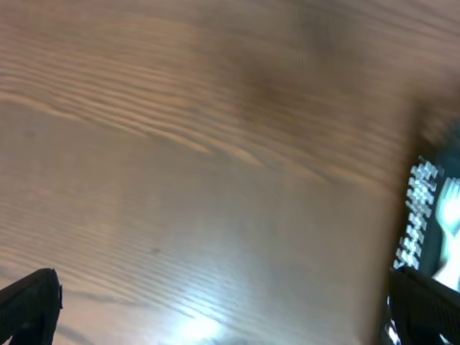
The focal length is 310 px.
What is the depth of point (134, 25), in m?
0.375
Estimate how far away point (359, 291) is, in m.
0.333
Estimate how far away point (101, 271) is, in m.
0.349
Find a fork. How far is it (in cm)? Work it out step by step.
Location: (453, 209)
Opposite edges: (443, 262), (459, 179)
Apparent size = √((459 - 443)² + (262 - 179)²) = 85 px
Physical size ≈ 9.0 cm
Distance = focal length × physical size / apparent size = 310 × 9.0 / 85 = 32.8 cm
